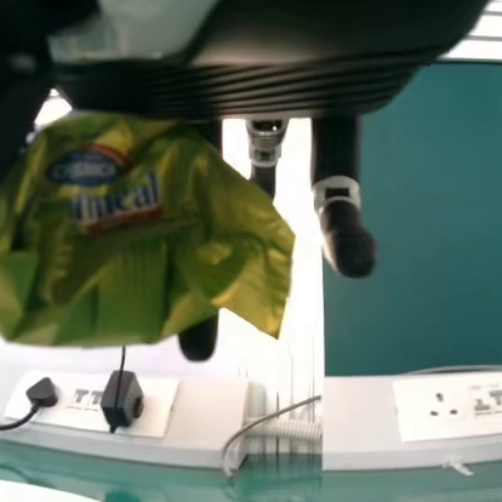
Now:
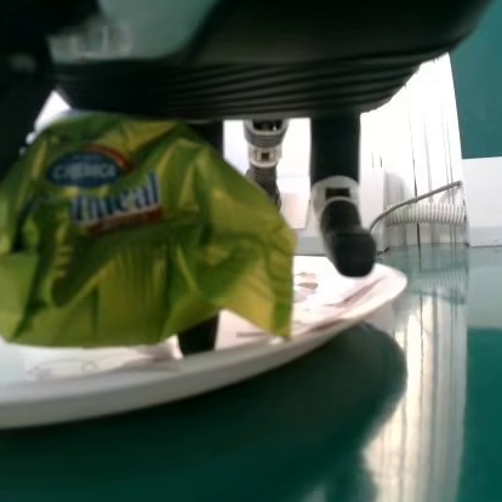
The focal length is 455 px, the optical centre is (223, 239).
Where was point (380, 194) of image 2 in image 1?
[241, 406]
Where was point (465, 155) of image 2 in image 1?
[327, 373]
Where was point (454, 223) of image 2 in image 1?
[310, 441]
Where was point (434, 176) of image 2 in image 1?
[297, 389]
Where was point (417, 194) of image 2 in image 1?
[279, 408]
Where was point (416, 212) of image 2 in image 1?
[275, 428]
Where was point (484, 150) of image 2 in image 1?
[347, 367]
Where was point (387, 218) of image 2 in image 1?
[246, 433]
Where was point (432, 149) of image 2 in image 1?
[297, 363]
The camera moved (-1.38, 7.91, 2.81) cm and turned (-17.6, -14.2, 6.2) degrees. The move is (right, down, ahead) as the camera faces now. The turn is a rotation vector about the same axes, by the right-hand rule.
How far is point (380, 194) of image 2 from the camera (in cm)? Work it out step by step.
In image 1: (241, 406)
Lens distortion: too large to triangulate
Estimated depth ≈ 50.4 cm
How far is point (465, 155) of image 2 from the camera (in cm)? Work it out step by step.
In image 1: (327, 373)
Lens distortion: too large to triangulate
Estimated depth ≈ 51.5 cm
